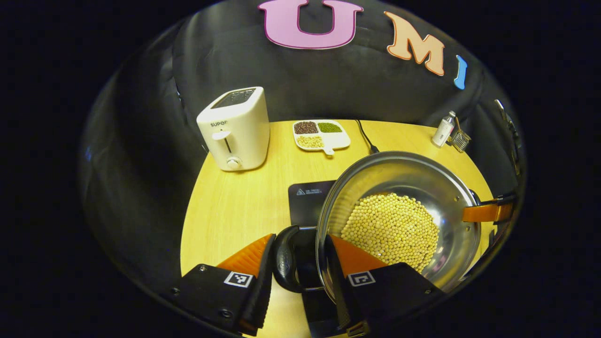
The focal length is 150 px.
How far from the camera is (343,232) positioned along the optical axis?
0.585ft

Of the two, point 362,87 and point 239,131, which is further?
point 362,87

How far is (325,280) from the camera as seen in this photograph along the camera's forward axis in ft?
0.292

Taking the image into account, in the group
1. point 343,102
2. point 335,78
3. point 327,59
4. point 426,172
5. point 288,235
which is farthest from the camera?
point 343,102

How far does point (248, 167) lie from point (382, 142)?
40.5 centimetres

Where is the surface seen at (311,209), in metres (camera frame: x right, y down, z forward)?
(0.017, 0.068, 0.226)

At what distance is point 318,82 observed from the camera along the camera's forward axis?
40.6 cm

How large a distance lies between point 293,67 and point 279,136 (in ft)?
0.855

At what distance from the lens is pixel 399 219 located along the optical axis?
18.1 centimetres

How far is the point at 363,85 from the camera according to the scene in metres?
0.401

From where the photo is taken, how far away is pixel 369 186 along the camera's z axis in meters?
0.207

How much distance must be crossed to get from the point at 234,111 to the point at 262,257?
261 millimetres

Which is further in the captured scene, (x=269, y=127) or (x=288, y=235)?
(x=269, y=127)

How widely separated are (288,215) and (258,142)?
18.1 cm

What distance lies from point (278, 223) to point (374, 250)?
172 mm

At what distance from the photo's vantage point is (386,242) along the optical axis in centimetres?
16.0

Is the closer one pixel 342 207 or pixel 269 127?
pixel 342 207

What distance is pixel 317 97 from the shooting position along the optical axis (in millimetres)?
454

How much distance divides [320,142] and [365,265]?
0.363 meters

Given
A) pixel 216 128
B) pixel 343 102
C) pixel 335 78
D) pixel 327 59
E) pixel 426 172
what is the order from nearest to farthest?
pixel 426 172 < pixel 216 128 < pixel 327 59 < pixel 335 78 < pixel 343 102

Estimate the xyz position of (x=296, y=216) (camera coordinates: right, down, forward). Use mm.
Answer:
(-6, 78, 220)

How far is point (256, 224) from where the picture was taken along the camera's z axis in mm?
253

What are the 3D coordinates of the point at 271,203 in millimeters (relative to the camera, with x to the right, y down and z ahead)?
(-57, 72, 286)
